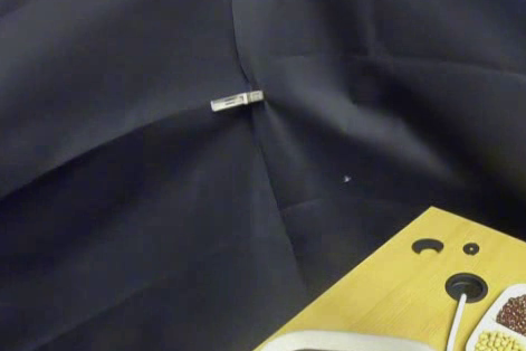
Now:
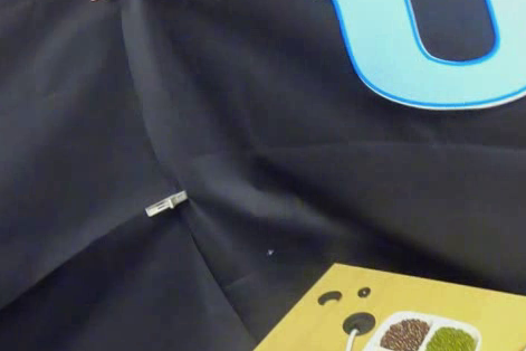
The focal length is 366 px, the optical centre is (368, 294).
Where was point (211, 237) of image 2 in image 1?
[281, 148]
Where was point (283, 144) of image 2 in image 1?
[413, 54]
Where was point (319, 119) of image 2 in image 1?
[475, 34]
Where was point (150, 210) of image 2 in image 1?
[215, 104]
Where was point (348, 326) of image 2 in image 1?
[454, 288]
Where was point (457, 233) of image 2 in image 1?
out of view
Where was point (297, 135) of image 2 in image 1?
[437, 47]
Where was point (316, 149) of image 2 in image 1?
[458, 67]
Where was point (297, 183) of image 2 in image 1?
[416, 104]
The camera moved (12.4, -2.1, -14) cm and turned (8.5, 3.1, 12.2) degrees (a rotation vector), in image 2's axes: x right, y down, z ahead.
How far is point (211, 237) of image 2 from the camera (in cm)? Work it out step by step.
In image 1: (281, 148)
Lens distortion: too large to triangulate
Depth by eye ≈ 85.4 cm
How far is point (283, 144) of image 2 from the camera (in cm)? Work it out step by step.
In image 1: (413, 54)
Lens distortion: too large to triangulate
Depth by eye ≈ 63.7 cm
